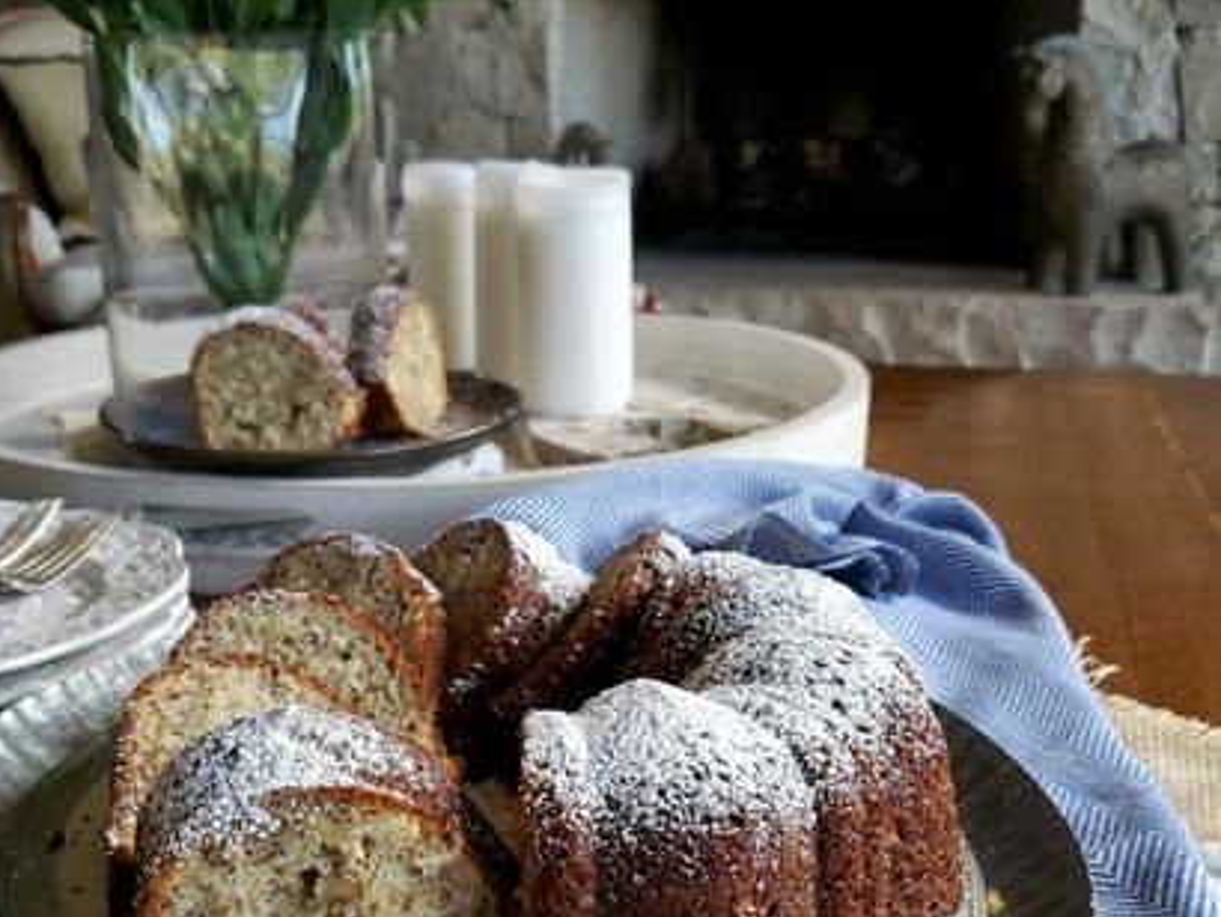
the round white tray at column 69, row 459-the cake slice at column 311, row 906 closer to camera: The cake slice
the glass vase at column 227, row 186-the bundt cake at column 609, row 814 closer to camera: The bundt cake
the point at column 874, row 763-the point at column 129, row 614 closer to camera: The point at column 874, row 763
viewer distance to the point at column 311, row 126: 135 cm
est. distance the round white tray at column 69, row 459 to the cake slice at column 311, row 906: 59 cm
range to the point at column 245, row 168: 134 cm
